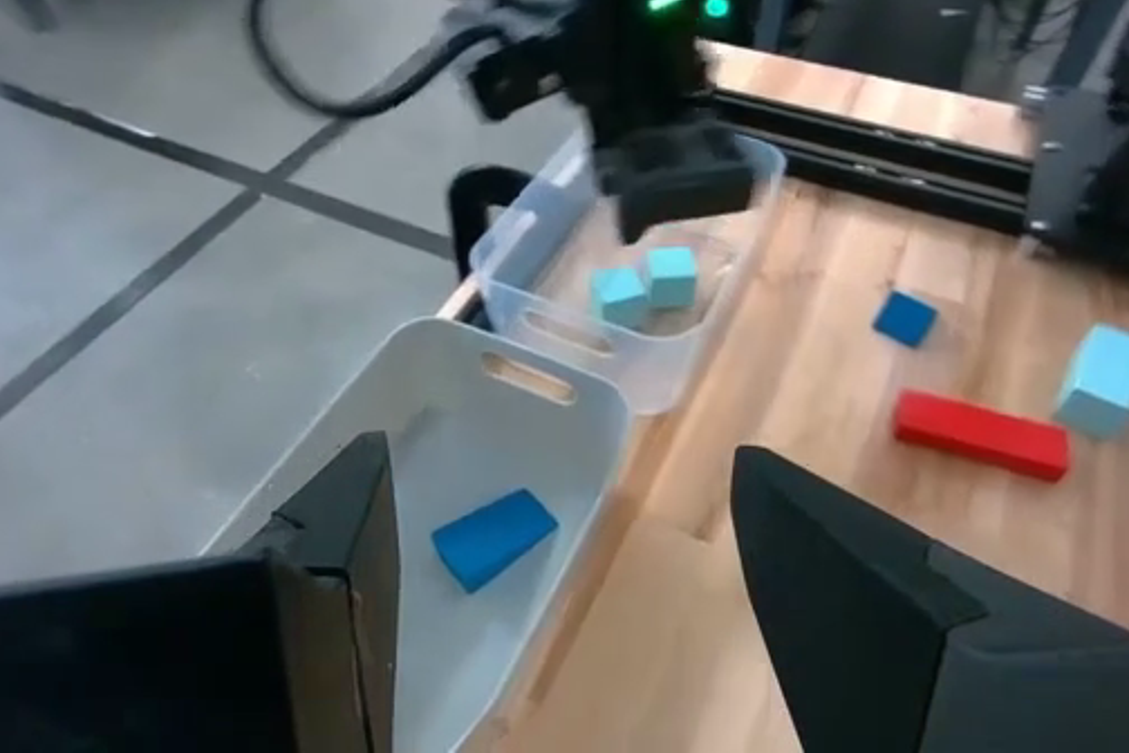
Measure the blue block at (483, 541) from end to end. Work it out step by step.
Real size ≈ 6.2 cm
Edges: (446, 568), (539, 501)
Size in the image = √((539 − 446)² + (568 − 501)²) = 115 px
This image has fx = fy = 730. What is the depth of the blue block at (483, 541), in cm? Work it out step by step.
Depth = focal length × real size / size in the image = 730 × 6.2 / 115 = 39.4 cm
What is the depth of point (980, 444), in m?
0.40
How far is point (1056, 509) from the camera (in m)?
0.39
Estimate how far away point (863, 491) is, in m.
0.40
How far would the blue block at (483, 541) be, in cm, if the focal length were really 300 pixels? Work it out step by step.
Depth = focal length × real size / size in the image = 300 × 6.2 / 115 = 16.2 cm
